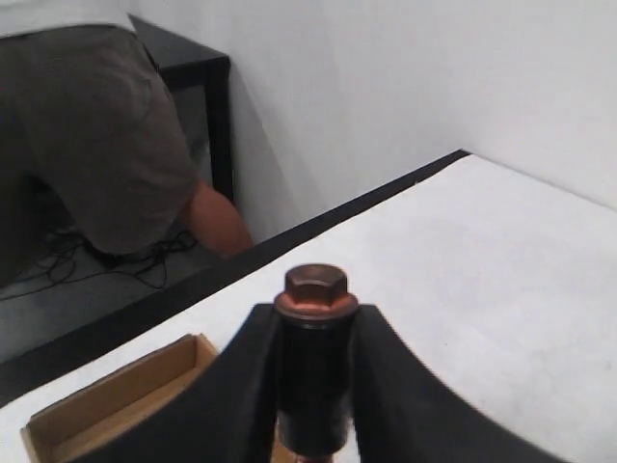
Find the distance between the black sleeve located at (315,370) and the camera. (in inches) 4.3
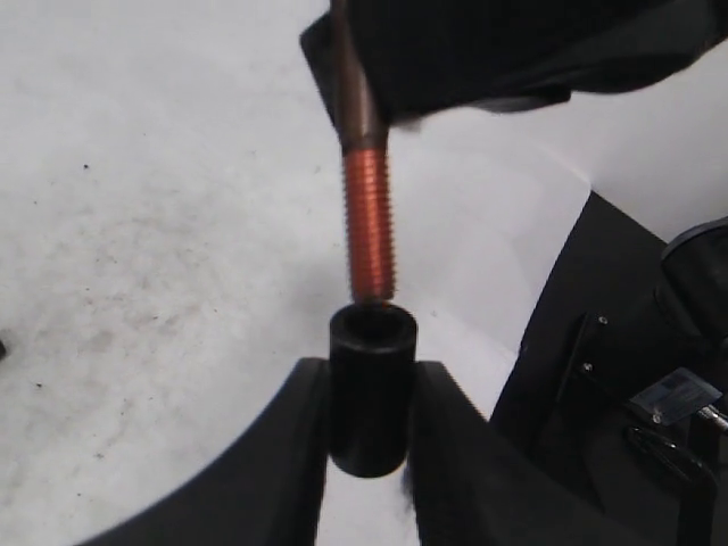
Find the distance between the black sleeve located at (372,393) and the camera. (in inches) 4.2
